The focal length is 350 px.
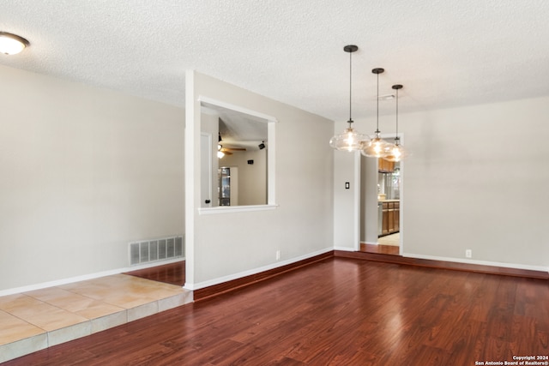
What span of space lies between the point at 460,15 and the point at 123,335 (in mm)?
3802

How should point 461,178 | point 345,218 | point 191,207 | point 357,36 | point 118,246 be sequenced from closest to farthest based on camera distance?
point 357,36 → point 191,207 → point 118,246 → point 461,178 → point 345,218

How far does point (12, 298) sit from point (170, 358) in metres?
2.20

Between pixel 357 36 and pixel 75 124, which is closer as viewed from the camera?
pixel 357 36

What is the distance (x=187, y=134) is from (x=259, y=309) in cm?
208

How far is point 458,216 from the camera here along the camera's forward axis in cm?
570

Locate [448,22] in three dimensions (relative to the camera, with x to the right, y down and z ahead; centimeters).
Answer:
(142, -131, 287)

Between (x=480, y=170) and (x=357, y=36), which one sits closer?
(x=357, y=36)

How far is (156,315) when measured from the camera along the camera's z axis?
3.48 metres

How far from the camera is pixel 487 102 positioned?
5.41 meters

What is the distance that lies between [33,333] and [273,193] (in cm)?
334

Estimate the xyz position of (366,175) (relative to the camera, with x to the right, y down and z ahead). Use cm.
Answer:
(195, -16, 743)

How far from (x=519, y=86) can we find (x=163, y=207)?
522cm

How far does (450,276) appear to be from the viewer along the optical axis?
5.16m

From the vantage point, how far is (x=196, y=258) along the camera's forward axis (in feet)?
13.2

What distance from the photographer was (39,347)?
271cm

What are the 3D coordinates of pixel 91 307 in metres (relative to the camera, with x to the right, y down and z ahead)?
(-1.75, 1.19, 3.35)

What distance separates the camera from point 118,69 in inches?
156

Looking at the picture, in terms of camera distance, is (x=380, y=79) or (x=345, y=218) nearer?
(x=380, y=79)

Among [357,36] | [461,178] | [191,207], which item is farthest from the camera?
[461,178]

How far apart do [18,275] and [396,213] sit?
311 inches

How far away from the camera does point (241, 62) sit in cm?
377

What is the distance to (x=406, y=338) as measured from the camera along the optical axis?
2943 mm
